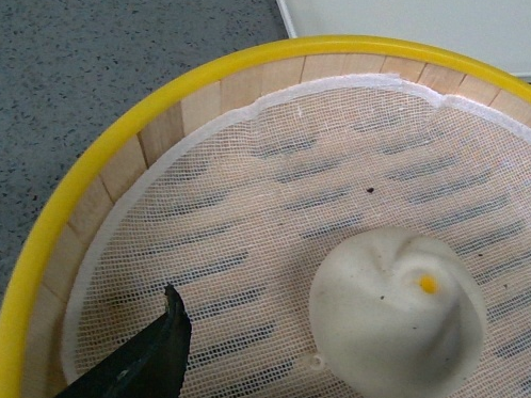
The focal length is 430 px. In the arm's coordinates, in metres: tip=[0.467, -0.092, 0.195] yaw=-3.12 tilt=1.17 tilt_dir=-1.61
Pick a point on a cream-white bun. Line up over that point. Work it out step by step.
Cream-white bun: pixel (398, 311)
Spot straight below the gripper: (341, 355)
Offset right in the picture ≈ 0.014 m
Offset up in the picture ≈ 0.009 m
Picture right, in the arm's axes = (cos(yaw), sin(yaw)) = (cos(-3.12), sin(-3.12)) = (-1.000, -0.022)
Picture up, in the arm's axes = (-sin(yaw), cos(yaw)) = (0.022, -1.000)
Move = offset right × picture right + offset up × picture up = 0.014 × (-1.000, -0.022) + 0.009 × (0.022, -1.000) = (-0.014, -0.009) m
Goal = tip + move = (0.467, -0.092) + (-0.014, -0.009) = (0.453, -0.101) m
Distance to move = √((-0.014)² + (-0.009)²) = 0.017 m
Lined up to begin with (within 0.02 m)? 0.017 < 0.02, so yes
